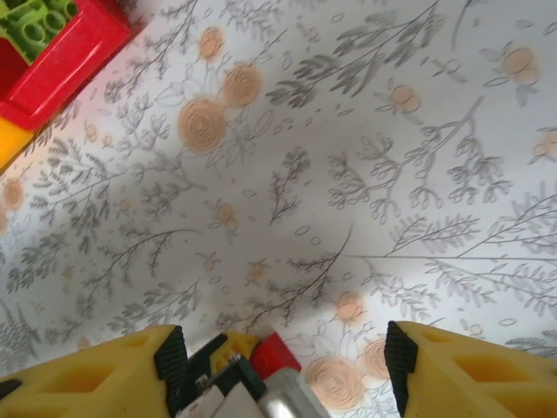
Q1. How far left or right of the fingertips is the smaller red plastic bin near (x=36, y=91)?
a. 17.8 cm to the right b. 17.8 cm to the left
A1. b.

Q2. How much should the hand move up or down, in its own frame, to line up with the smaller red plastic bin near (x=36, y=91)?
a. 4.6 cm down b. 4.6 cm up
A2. b.

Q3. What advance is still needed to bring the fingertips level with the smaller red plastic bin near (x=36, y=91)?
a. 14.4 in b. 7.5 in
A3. b.

